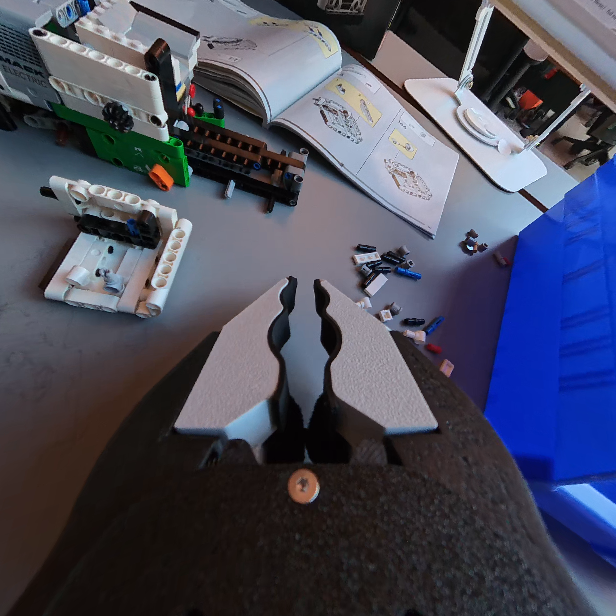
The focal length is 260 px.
How far does the camera sit from pixel <249, 370>?
=> 7.9 cm
What's the distance to the open instruction booklet at pixel <350, 110> from the camera position?
=> 27.4 cm
What is the true 3D distance from the open instruction booklet at pixel <350, 110> to the blue bin at pixel <560, 333>?
=> 27.7 cm
From the camera's point of view, which is nearer: the blue bin at pixel <560, 333> or pixel <460, 253>?
=> The blue bin at pixel <560, 333>
If you measured from the camera, would pixel <441, 62> or pixel <595, 473> be closer?
=> Pixel <595, 473>
Answer this for the image: pixel <143, 571> closer to the camera than pixel <86, 476>? (Y/N)
=> Y
Quick one: depth of pixel <509, 366>?
=> 19.1 cm
